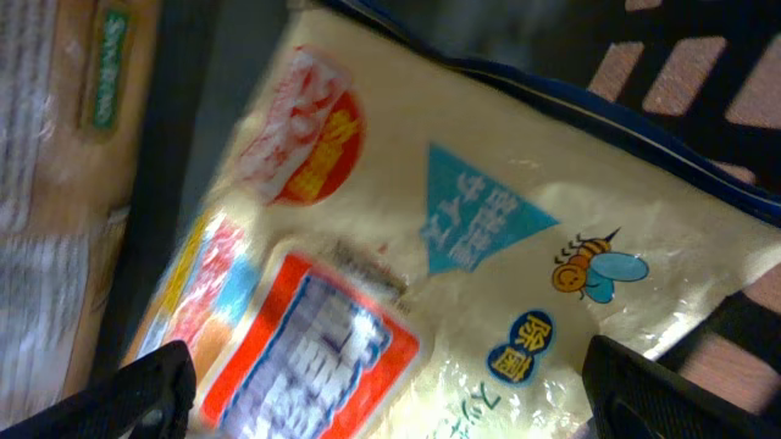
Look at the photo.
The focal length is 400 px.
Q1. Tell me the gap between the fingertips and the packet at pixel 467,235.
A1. about 0.036 m

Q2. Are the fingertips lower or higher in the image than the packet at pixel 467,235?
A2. lower

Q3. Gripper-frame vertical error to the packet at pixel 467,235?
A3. up by 0.027 m

